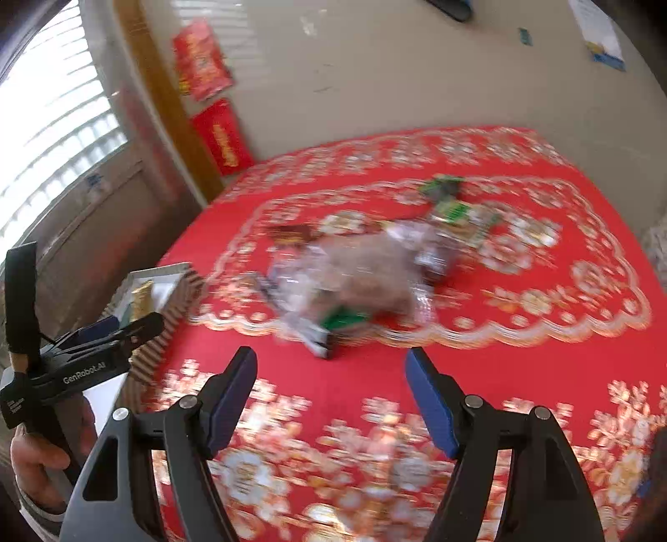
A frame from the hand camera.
(1) How much distance separates the camera from point (341, 67) in centimeters? Reply in plain English.
Solution: The camera is separated from point (341, 67) by 47 centimetres.
(2) How far apart are point (522, 130) and the box located at (184, 292) in real space, point to point in centimeters? Reply in plain English.
Solution: The distance of point (522, 130) from the box located at (184, 292) is about 78 centimetres.
(3) Could you estimate how far the box located at (184, 292) is from the camera in centimeters? Reply in plain English.
Solution: The distance from the camera to the box located at (184, 292) comes out to 31 centimetres.
